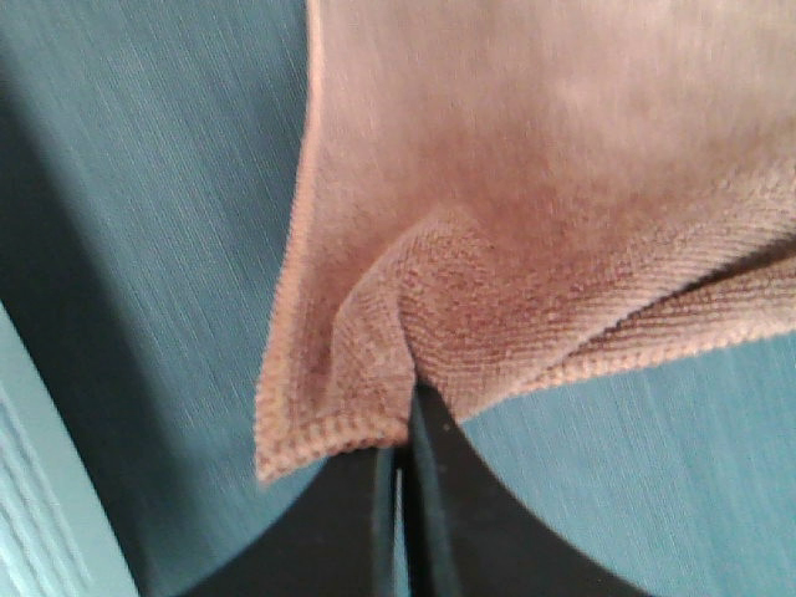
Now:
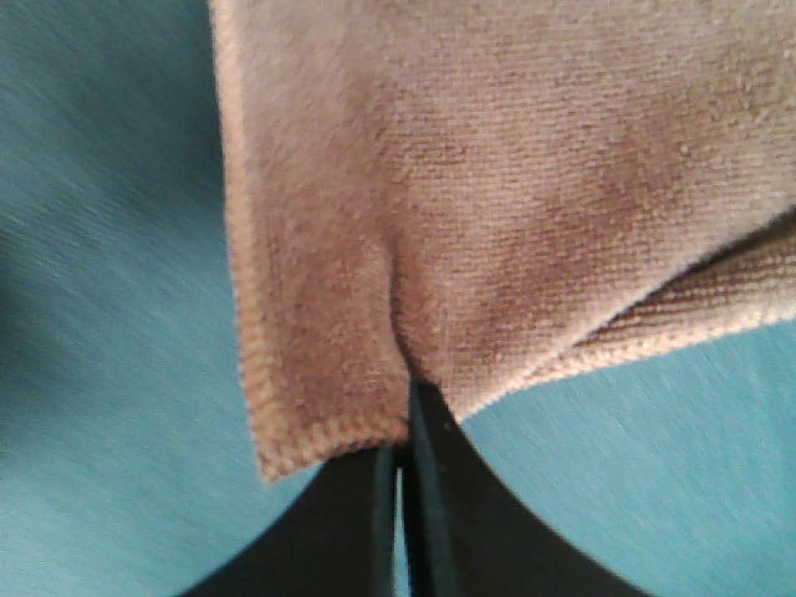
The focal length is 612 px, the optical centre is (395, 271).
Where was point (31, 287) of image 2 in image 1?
[208, 471]
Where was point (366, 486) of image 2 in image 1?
on the gripper
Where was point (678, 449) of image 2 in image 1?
out of view
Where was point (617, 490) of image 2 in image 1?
out of view
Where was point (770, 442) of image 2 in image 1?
out of view
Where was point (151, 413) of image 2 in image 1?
hidden
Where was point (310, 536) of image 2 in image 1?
on the gripper
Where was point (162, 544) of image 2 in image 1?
out of view
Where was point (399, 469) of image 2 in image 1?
on the gripper
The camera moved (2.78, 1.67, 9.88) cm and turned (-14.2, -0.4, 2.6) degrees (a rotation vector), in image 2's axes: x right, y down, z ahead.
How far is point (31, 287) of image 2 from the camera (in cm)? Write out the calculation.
In image 1: (208, 471)
Lens distortion: small
Corrected for the turn = (208, 471) rotated by (14.2, 0.4, -2.6) degrees = (227, 320)
Parallax in x = 227 − 31 = 196 px
Pixels from centre = 227 − 395 = -168 px
Depth = (focal length × move right − pixels from centre × move ahead) ÷ parallax = (612 × 2.78 − (-168) × 9.88) ÷ 196 = (1701.36 − (-1659.84)) ÷ 196 = 3361.2 ÷ 196 = 17.1 cm
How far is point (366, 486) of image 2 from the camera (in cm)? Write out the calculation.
In image 1: it moves with the camera, so can't triangulate
Estimated depth ≈ 8.2 cm
